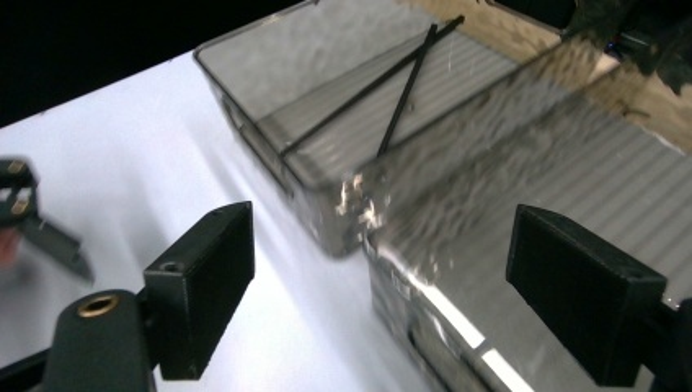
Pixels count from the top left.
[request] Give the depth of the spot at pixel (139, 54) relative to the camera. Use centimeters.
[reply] 39.4 cm
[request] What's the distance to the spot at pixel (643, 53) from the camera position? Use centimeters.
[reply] 20.0 cm
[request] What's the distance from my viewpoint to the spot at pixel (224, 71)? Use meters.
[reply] 0.257 m
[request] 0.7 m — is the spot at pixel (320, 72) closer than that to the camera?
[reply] yes
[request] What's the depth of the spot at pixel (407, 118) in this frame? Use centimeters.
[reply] 28.7 cm
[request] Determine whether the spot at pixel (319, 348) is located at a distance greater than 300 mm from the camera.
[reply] no
